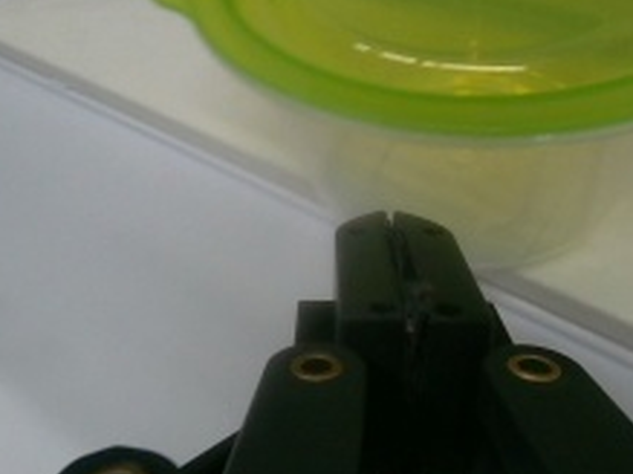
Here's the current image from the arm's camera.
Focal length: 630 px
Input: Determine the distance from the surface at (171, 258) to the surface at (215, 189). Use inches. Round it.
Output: Approx. 1 inch.
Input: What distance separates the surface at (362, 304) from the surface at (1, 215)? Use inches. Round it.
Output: Approx. 6 inches.
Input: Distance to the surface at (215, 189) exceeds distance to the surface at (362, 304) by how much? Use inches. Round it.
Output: Approx. 4 inches.
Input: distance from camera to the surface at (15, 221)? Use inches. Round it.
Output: Approx. 8 inches.
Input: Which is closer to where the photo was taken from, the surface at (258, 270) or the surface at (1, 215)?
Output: The surface at (258, 270).
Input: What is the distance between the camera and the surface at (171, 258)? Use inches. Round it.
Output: Approx. 7 inches.
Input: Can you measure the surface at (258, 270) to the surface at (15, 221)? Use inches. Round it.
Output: Approx. 3 inches.
